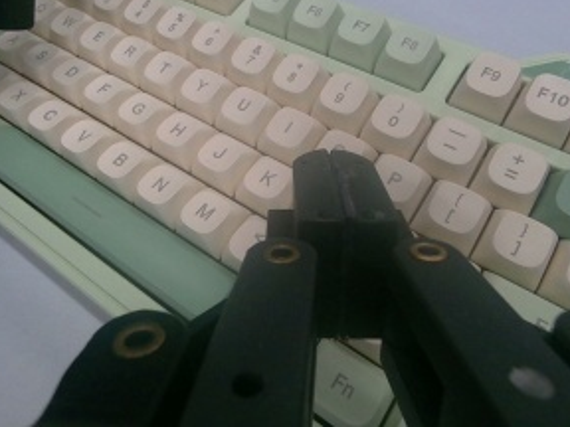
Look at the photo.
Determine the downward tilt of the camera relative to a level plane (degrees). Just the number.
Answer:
62
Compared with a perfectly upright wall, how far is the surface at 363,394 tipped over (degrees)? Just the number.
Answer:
88
